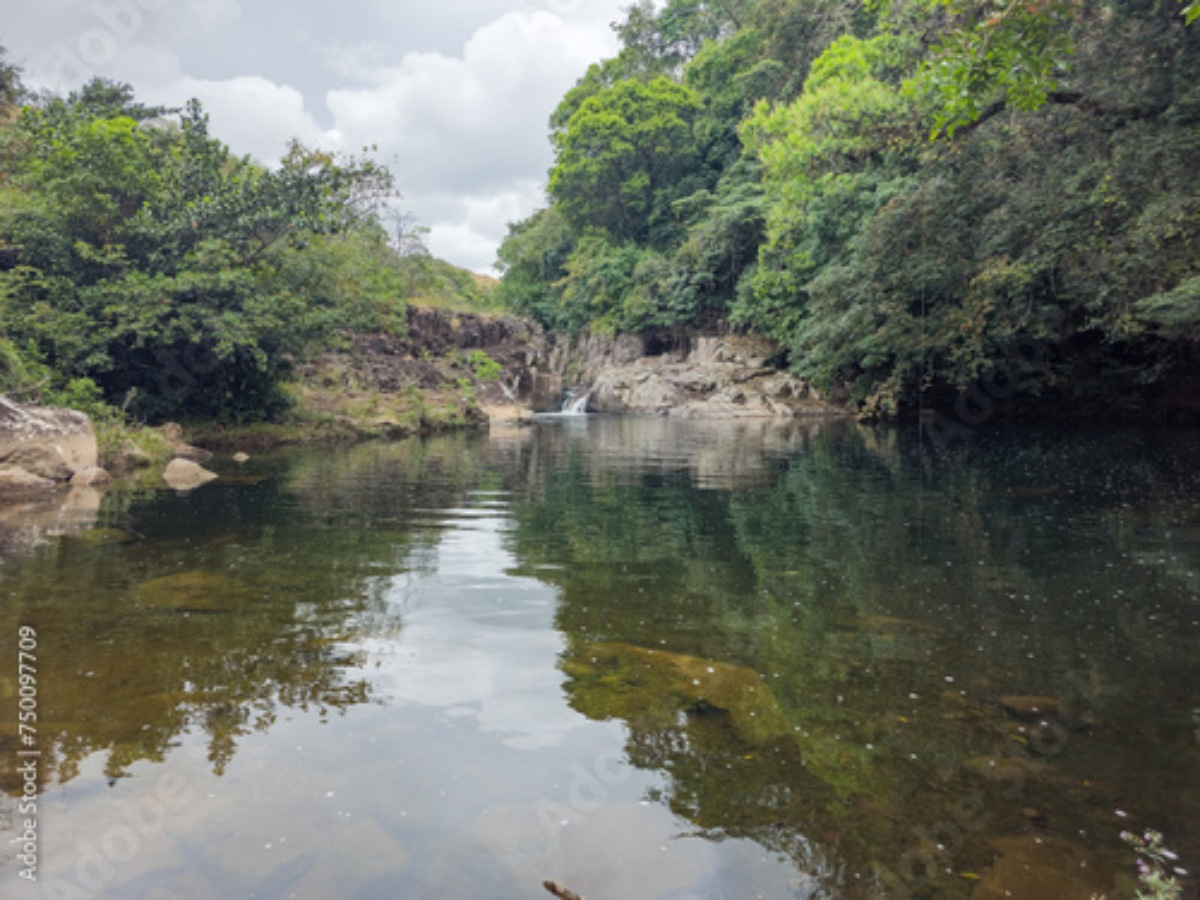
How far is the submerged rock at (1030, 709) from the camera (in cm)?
423.8
